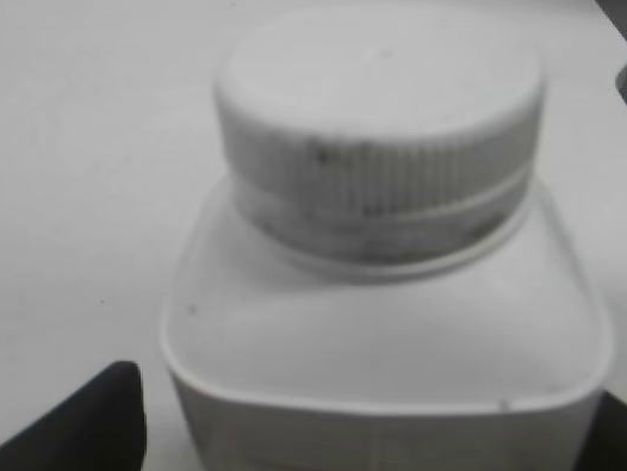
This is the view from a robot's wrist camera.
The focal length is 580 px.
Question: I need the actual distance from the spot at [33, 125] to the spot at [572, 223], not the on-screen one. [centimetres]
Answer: 25.3cm

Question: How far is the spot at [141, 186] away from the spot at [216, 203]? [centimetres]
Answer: 3.6cm

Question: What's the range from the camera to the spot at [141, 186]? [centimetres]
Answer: 25.2cm

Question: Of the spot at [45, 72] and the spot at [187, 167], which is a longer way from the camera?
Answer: the spot at [45, 72]

